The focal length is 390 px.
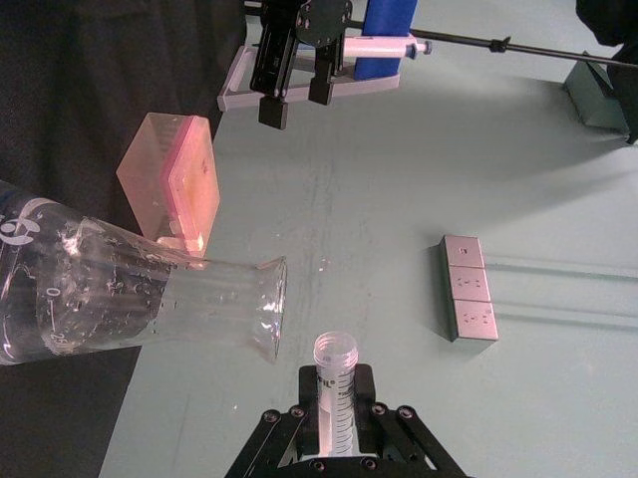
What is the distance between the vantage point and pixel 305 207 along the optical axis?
3.188 ft

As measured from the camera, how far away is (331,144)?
3.616ft

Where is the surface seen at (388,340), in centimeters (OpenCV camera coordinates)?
(14.5, 20.6, 80.5)

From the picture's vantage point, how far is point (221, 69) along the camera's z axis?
1.879 ft

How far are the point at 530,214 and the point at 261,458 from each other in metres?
1.092

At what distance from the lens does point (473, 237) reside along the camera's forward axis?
931mm

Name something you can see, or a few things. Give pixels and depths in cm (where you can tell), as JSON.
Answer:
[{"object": "test tube", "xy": [333, 382], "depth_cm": 15.0}, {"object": "beaker", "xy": [129, 300]}]

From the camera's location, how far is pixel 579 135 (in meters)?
1.230

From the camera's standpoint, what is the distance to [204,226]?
1.300ft

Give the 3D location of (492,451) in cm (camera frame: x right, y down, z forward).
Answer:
(31.7, 38.5, 70.5)

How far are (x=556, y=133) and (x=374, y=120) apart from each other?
587 mm

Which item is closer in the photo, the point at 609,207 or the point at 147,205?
the point at 147,205

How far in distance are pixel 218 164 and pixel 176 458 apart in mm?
675

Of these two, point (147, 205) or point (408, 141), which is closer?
point (147, 205)

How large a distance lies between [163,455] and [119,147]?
1.852ft

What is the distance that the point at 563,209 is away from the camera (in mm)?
1052

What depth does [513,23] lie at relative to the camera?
162.2 cm

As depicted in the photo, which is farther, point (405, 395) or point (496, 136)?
point (496, 136)
